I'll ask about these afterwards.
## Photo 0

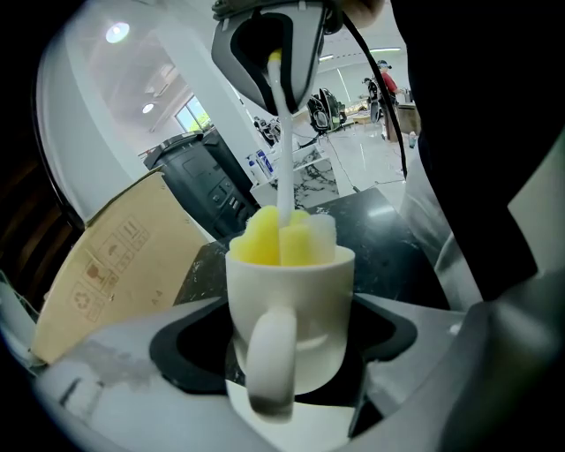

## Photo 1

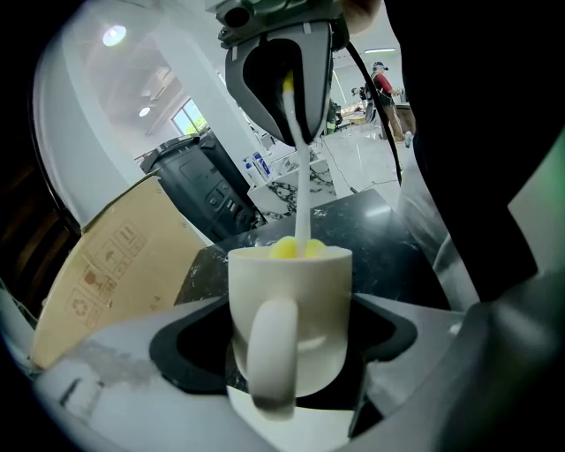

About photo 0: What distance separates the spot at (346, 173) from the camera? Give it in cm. 163.4 cm
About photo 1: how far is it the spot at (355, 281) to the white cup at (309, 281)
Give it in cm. 11.0 cm
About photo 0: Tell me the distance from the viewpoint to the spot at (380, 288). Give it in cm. 11.2 cm
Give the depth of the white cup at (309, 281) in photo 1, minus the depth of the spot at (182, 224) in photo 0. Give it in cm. -28.4 cm
